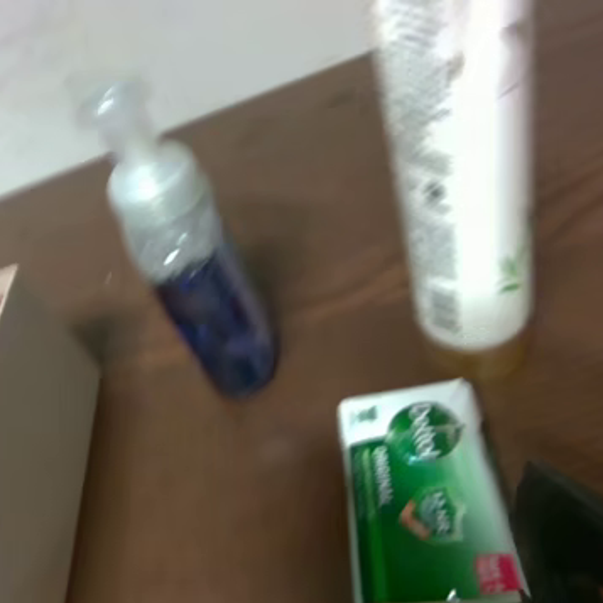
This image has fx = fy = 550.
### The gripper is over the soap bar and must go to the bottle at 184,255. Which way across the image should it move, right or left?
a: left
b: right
a

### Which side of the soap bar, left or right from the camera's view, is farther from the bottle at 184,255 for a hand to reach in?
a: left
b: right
b

